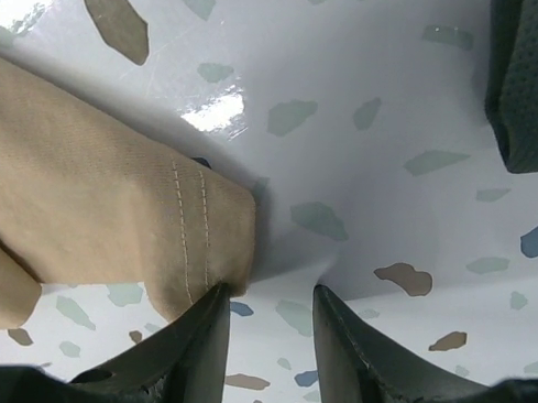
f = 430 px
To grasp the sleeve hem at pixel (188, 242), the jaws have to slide left.
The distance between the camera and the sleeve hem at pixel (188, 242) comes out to 13 cm.
